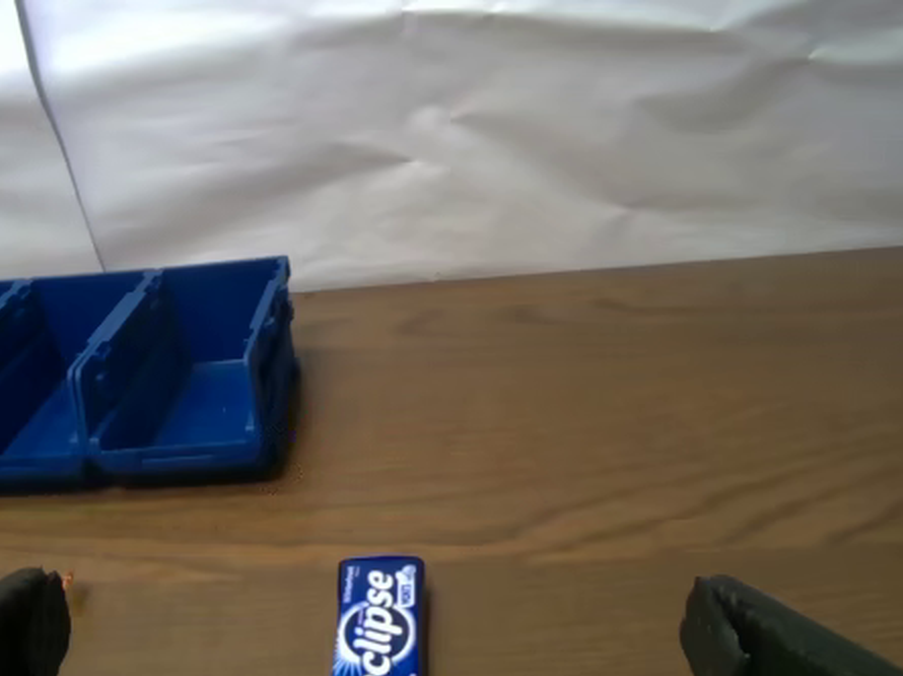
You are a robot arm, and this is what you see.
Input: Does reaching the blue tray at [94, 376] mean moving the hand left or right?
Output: Should be left.
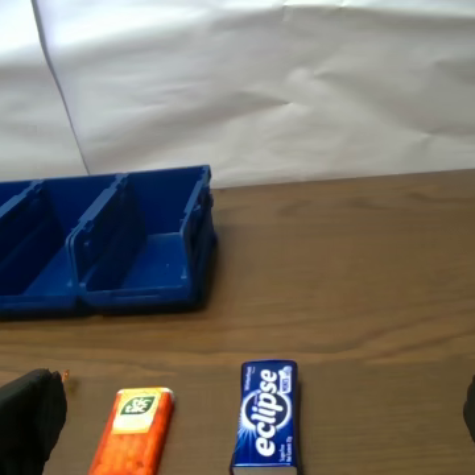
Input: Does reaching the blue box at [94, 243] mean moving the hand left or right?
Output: Should be left.
